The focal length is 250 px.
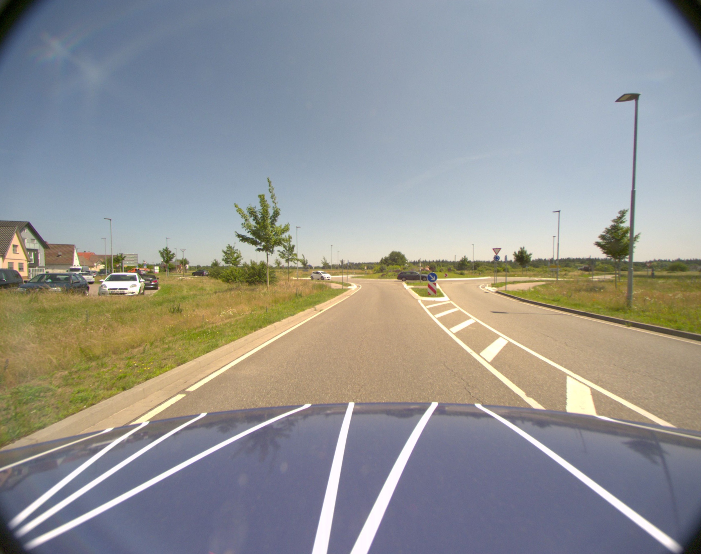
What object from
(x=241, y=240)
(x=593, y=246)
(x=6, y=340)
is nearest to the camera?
(x=6, y=340)

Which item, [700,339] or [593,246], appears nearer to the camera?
[700,339]

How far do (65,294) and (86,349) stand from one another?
30.2 ft

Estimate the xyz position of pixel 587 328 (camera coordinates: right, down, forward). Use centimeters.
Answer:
(766, 158, 800)

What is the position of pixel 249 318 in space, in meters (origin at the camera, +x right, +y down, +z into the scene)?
(-3.65, 1.38, 8.80)

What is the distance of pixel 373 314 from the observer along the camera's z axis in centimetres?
1037

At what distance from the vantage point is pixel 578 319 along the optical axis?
9.43 metres

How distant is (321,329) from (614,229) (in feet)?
68.6

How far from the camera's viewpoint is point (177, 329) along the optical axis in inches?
253

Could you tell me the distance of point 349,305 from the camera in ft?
44.2

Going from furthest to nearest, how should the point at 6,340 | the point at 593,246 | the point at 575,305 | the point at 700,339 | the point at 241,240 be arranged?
1. the point at 593,246
2. the point at 241,240
3. the point at 575,305
4. the point at 700,339
5. the point at 6,340

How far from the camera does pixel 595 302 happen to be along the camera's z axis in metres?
12.1

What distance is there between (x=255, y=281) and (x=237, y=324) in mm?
14750

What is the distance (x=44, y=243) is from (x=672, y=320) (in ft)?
284

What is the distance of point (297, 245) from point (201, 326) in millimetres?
30194

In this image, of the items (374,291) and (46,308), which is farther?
(374,291)

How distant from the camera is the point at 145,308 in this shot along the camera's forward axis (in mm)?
10018

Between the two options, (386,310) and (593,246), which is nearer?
(386,310)

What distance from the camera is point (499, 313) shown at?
10572mm

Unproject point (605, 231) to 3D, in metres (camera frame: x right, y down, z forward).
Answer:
(17.49, -3.32, 17.01)

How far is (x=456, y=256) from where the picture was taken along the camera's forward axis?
252ft

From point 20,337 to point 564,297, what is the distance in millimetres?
20999

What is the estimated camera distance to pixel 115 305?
10.5 meters
